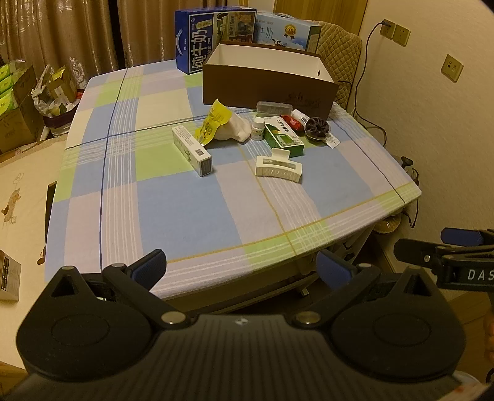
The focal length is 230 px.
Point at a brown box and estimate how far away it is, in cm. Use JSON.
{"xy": [240, 74], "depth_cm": 49.9}
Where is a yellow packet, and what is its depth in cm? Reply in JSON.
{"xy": [218, 116], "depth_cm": 43.7}
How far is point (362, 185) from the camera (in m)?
0.44
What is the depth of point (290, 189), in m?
0.41
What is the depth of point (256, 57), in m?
0.67
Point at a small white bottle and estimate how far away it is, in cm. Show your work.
Position in the image: (258, 126)
Endpoints: (256, 140), (259, 117)
Span in the image = sqrt((259 - 256)^2 + (140 - 117)^2) = 23 px
Real span: about 5.0 cm
Distance = focal length * real span / span in the image = 230 * 5.0 / 23 = 50.0 cm
